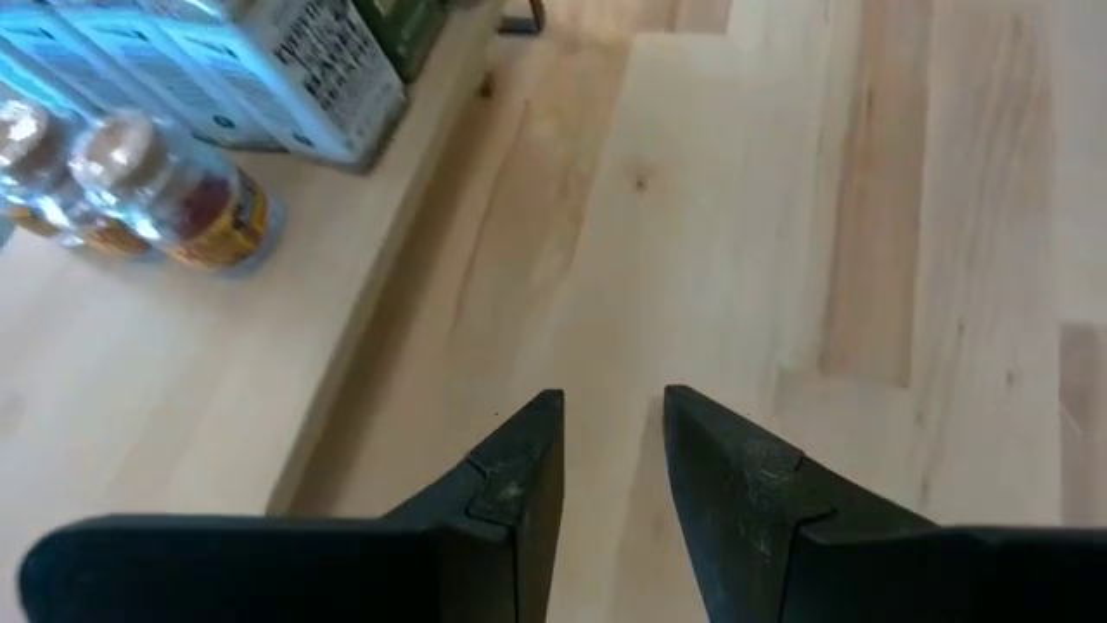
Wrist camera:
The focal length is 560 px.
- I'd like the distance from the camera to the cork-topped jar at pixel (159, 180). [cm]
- about 18.1 centimetres
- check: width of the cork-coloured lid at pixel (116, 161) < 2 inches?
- yes
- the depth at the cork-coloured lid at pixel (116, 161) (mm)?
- about 173 millimetres
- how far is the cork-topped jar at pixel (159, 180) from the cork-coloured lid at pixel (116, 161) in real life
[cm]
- about 1.2 centimetres
